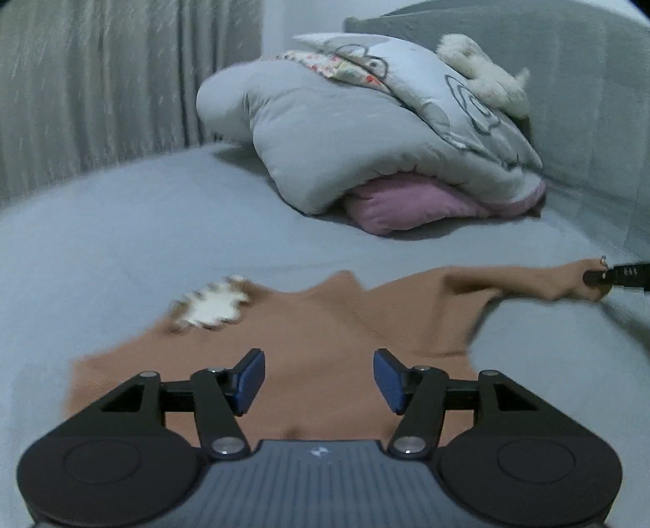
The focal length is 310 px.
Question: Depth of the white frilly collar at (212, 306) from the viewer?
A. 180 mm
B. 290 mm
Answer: B

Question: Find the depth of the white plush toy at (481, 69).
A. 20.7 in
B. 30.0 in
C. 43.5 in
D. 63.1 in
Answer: A

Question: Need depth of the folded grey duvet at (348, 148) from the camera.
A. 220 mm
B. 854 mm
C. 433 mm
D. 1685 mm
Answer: C

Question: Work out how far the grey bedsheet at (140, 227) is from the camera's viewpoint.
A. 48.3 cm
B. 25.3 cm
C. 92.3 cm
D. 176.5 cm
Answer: A

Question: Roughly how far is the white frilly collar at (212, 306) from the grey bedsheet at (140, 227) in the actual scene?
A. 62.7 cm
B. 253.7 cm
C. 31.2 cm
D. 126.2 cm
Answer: C

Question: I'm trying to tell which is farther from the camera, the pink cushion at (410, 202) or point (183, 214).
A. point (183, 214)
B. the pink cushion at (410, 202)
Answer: A

